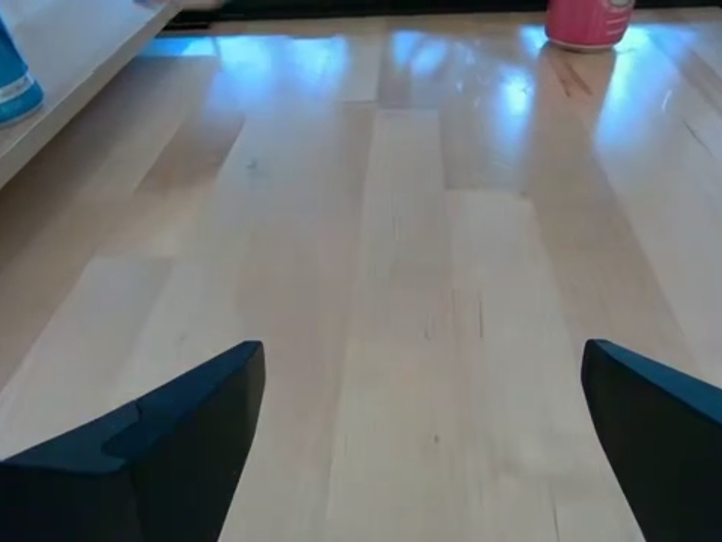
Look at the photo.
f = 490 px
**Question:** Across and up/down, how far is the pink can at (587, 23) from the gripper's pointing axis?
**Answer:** right by 0.161 meters, then up by 0.114 meters

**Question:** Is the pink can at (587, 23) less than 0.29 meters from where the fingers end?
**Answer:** no

